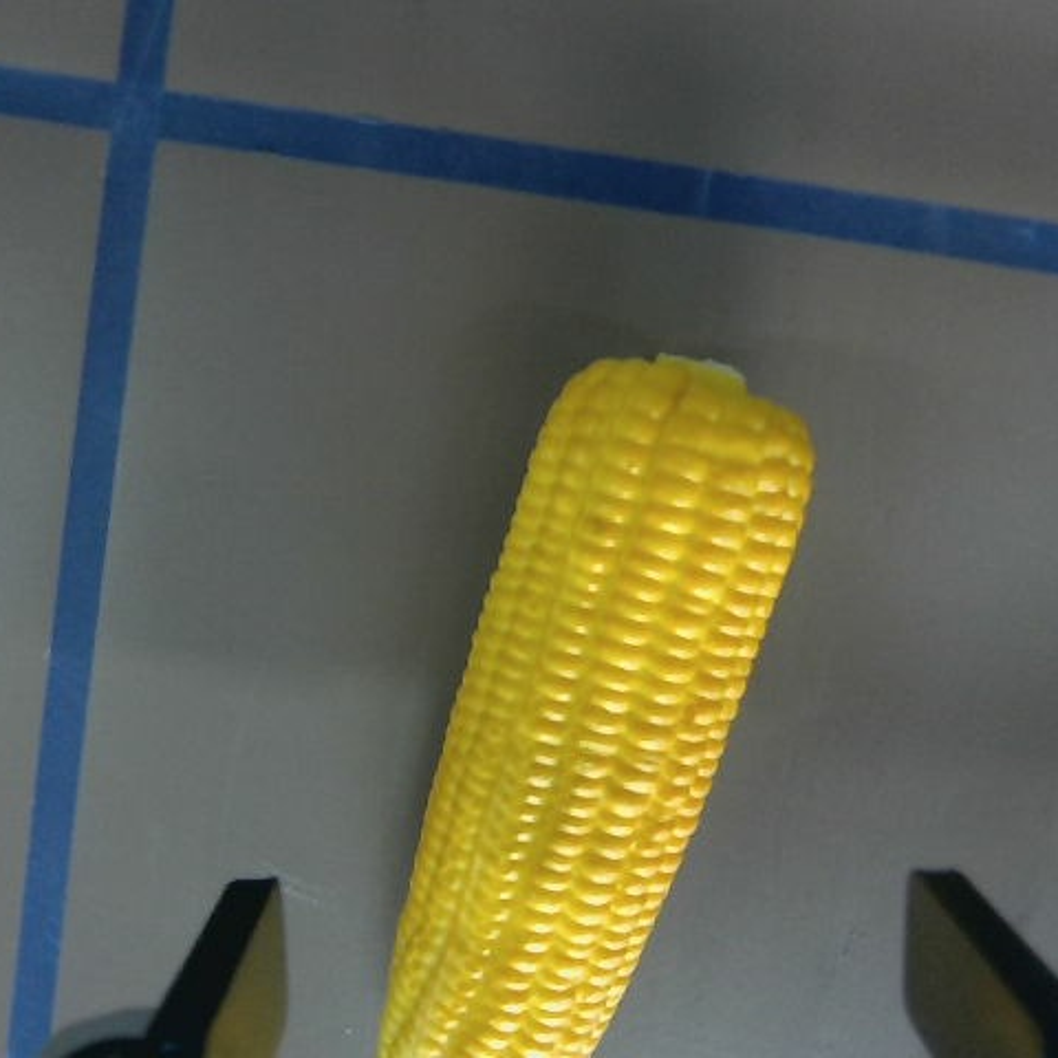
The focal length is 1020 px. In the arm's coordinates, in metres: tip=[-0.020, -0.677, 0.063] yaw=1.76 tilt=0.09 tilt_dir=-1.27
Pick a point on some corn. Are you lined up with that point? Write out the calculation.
Corn: pixel (660, 512)
Spot straight below the gripper: (586, 864)
Error right in the image: about 0.011 m
Error up in the image: about 0.060 m
Image right, in the arm's axes = (cos(yaw), sin(yaw)) = (cos(1.76), sin(1.76)) = (-0.188, 0.982)
Image up, in the arm's axes = (-sin(yaw), cos(yaw)) = (-0.982, -0.188)
Move = error right * image right + error up * image up = 0.011 * (-0.188, 0.982) + 0.060 * (-0.982, -0.188) = (-0.061, 0.000) m
Goal = tip + move = (-0.020, -0.677) + (-0.061, 0.000) = (-0.081, -0.677) m
Distance to move = sqrt((-0.061)^2 + 0.000^2) = 0.061 m
Lined up (within 0.02 m)? 0.061 >= 0.02, so no
